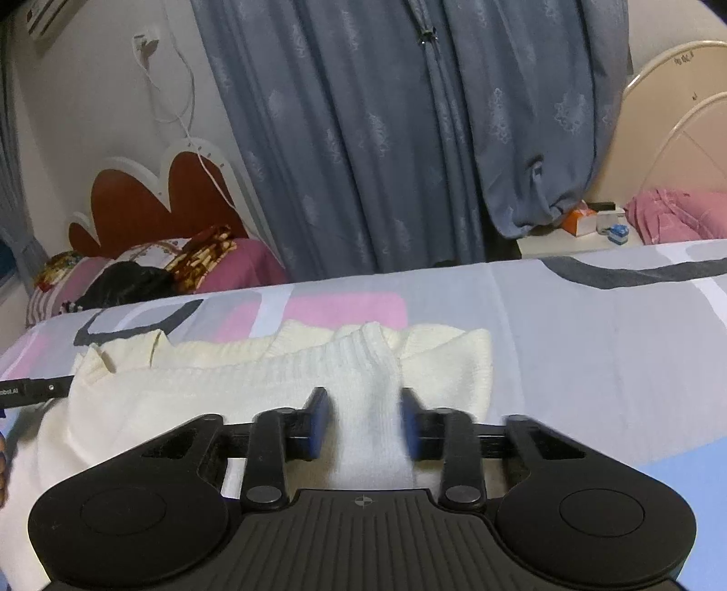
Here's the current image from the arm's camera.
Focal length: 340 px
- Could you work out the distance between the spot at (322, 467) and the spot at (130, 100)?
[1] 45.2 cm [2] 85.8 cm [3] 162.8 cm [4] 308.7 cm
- [3] 162.8 cm
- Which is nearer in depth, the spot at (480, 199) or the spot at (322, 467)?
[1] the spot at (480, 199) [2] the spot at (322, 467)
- [2] the spot at (322, 467)
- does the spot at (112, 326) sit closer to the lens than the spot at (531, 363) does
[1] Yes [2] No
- [2] No
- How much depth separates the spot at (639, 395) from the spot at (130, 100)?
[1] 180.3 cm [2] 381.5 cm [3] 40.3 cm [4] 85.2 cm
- [4] 85.2 cm
